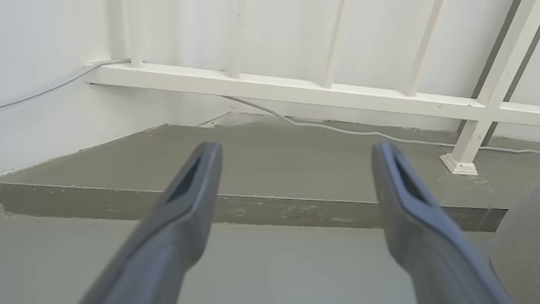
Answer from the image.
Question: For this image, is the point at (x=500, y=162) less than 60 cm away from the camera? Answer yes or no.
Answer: no

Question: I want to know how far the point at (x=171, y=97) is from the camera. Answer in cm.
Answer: approx. 91.2 cm

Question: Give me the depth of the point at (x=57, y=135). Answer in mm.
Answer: approx. 738 mm

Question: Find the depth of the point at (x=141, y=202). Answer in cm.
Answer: approx. 73.4 cm

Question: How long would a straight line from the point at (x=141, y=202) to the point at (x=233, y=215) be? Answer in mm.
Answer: approx. 180 mm

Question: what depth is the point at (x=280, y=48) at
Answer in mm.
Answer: approx. 988 mm

